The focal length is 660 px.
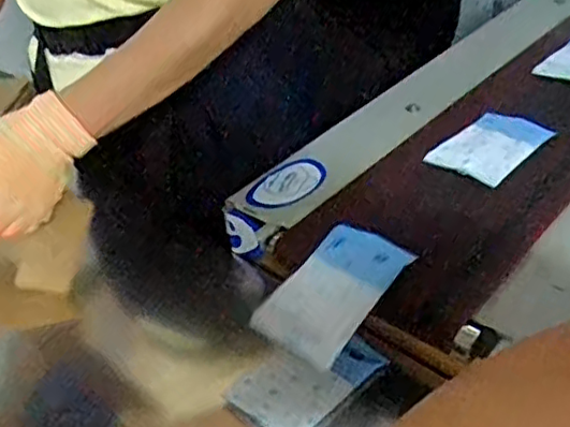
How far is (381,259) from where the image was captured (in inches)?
22.98

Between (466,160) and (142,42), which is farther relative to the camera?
(466,160)

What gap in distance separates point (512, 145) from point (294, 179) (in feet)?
0.800

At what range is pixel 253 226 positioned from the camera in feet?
2.300

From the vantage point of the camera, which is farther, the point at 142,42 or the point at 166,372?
the point at 166,372

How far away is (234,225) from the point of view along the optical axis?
2.420 feet

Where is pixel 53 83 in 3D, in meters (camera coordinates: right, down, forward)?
(-0.257, -0.144, 0.729)

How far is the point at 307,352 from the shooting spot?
0.550 meters

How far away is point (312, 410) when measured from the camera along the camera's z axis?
22.52 inches

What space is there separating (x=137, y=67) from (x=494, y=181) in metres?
0.384

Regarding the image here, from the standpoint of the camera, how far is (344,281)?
57.9 centimetres

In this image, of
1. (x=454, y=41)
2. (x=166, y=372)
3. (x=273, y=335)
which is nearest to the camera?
(x=273, y=335)

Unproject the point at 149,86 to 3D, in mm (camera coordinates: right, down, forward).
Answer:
(-138, -130, 669)

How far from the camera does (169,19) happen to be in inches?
24.91

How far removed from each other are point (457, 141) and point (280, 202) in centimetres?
21.0

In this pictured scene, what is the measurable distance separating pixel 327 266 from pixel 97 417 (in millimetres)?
381

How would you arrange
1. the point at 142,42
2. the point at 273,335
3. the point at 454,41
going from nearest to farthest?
1. the point at 273,335
2. the point at 142,42
3. the point at 454,41

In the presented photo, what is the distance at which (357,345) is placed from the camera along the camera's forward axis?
61.6cm

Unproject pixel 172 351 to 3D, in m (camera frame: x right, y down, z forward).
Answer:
(-0.160, 0.195, 0.942)

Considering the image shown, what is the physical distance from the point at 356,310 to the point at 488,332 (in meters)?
0.108

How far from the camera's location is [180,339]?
937 millimetres

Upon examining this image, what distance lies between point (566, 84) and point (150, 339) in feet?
2.195
